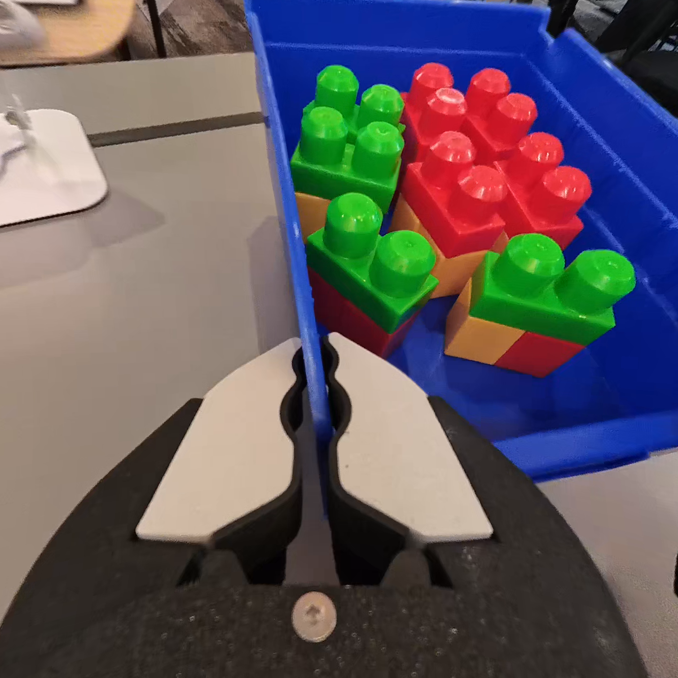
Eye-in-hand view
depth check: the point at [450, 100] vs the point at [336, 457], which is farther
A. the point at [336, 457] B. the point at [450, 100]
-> B. the point at [450, 100]
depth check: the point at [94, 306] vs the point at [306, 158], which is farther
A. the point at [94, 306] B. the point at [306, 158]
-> A. the point at [94, 306]
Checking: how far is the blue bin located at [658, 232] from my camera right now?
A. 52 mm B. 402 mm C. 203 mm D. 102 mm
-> C. 203 mm
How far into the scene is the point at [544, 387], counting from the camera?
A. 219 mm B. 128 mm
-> A. 219 mm
